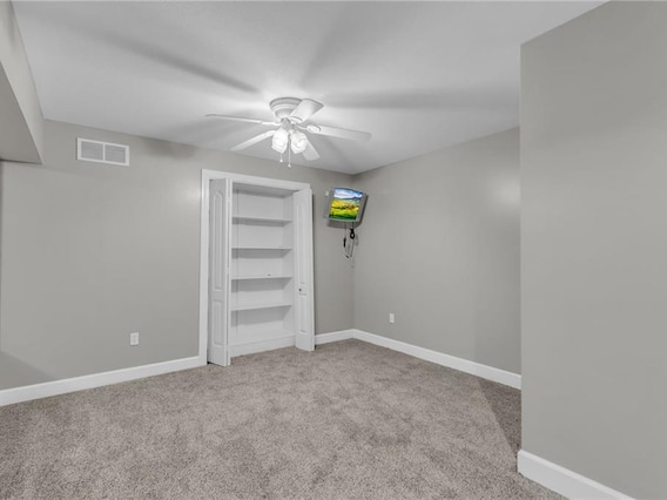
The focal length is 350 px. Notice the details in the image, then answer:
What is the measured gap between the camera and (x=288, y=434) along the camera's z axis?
246 centimetres

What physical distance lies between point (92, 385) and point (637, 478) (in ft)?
13.4

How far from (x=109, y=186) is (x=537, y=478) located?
4195 mm

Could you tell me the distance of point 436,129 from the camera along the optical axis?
3.53 meters

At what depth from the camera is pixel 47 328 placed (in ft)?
10.3

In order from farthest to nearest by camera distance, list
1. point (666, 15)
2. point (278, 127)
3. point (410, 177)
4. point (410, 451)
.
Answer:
point (410, 177) → point (278, 127) → point (410, 451) → point (666, 15)

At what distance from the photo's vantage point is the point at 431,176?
429cm

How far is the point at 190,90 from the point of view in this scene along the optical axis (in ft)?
8.73

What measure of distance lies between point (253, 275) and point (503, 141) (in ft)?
11.4

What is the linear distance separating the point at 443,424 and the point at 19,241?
12.7 feet

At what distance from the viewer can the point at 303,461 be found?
2146mm

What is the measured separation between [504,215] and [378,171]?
6.49 feet

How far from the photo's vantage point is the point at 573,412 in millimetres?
1846

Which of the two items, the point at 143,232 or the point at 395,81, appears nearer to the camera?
the point at 395,81

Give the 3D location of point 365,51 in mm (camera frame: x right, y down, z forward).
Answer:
(199, -1237, 2163)

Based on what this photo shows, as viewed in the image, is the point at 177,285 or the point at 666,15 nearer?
the point at 666,15

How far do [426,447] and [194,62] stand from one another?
2966mm

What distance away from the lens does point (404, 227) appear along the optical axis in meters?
4.62

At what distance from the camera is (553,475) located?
1896 millimetres

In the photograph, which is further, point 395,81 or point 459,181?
point 459,181

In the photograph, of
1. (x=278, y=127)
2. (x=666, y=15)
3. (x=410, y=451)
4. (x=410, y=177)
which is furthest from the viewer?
(x=410, y=177)

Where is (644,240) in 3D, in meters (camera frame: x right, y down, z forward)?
(1.43, -0.05, 1.63)

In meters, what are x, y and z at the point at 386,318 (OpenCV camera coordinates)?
(0.74, 0.95, 4.83)
